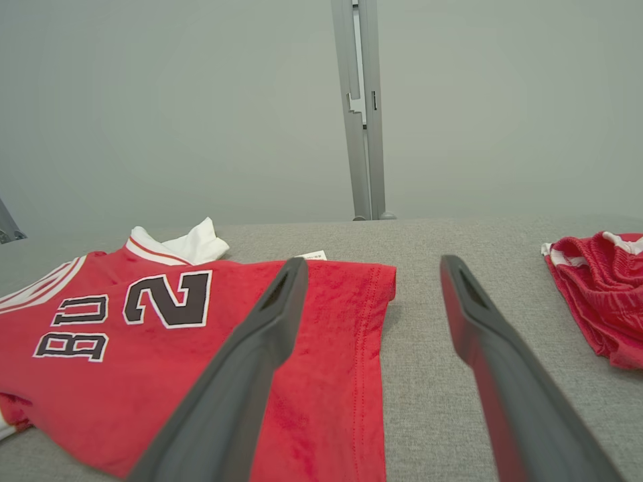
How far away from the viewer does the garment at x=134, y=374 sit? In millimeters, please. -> 244
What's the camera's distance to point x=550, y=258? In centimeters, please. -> 30.8
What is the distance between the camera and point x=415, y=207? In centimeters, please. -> 74.2
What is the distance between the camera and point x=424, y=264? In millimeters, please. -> 335
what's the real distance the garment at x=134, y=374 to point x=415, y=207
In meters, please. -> 0.631
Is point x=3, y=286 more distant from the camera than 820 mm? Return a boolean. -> false
